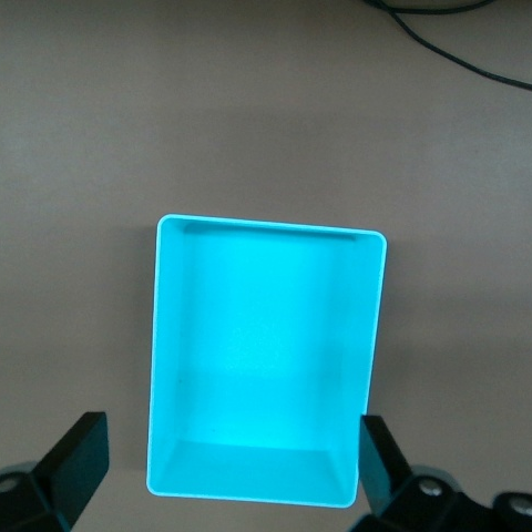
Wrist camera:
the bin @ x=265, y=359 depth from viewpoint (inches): 20.7
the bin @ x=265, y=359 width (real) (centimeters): 22.1
